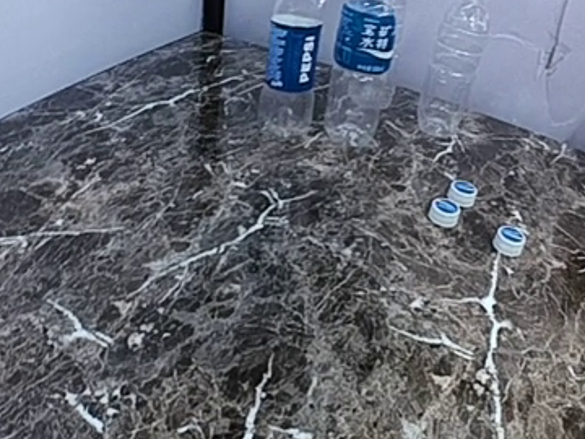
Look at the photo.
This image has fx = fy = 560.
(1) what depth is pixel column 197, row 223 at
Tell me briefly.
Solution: Looks like 0.500 m.
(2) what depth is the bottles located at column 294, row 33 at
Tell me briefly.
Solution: Looks like 0.566 m.
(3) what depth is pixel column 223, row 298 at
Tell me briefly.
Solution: Looks like 0.430 m.
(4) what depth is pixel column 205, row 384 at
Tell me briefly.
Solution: Looks like 0.361 m.
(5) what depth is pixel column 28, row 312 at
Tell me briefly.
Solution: Looks like 0.387 m.
